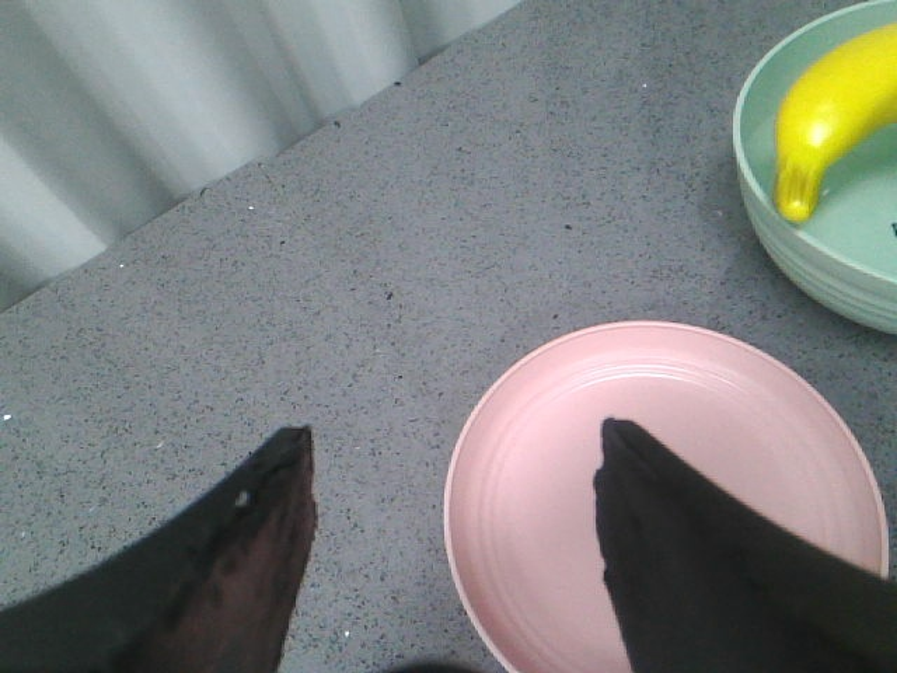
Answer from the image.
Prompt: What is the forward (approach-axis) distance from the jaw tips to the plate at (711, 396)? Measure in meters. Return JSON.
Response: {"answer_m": 0.224}

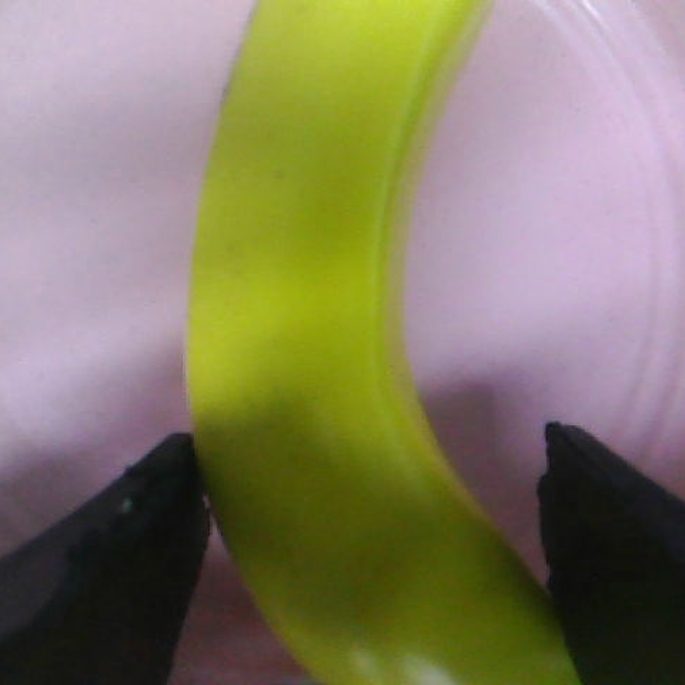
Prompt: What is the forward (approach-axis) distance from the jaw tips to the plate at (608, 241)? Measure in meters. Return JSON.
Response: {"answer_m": 0.058}

